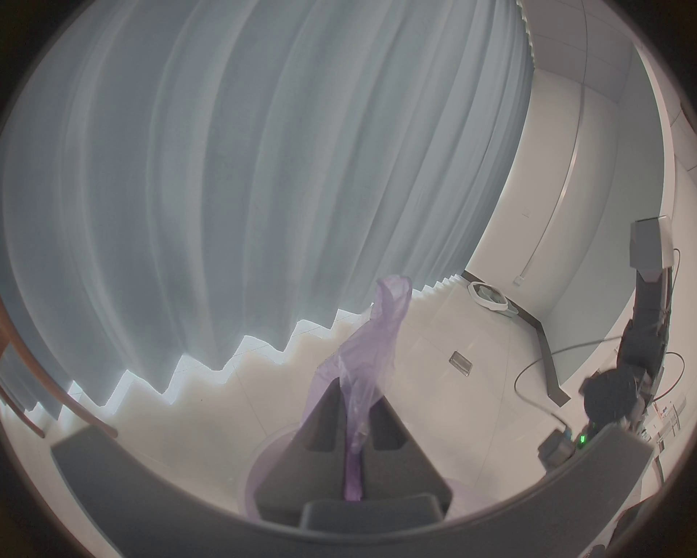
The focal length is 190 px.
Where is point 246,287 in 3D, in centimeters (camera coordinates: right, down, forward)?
(-23.5, 1.7, 41.0)

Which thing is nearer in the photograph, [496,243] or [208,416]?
[208,416]

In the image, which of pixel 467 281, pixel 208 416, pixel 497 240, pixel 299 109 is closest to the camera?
pixel 299 109

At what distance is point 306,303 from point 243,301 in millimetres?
236

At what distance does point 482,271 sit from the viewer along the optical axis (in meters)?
1.631

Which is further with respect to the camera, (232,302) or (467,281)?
(467,281)

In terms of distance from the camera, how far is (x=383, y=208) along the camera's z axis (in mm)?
574

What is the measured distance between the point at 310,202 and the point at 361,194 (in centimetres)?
16.8

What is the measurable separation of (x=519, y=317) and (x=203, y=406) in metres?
2.342

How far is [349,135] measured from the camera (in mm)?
377

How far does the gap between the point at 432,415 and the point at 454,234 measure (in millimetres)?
962

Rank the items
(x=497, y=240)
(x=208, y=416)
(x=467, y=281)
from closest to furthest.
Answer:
(x=208, y=416) < (x=497, y=240) < (x=467, y=281)

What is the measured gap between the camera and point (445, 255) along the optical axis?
112.6cm

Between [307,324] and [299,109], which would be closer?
[299,109]

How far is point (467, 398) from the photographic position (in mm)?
623

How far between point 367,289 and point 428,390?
1.559 ft

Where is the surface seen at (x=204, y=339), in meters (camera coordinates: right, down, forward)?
(-0.329, 0.137, 0.360)

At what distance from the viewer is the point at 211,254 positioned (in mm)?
304

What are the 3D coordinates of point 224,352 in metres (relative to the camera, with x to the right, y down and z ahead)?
(-0.340, 0.201, 0.445)

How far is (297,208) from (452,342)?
0.999m

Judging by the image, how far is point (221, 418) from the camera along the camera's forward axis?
1.197 feet

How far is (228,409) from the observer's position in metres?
0.394

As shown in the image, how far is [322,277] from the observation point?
569mm
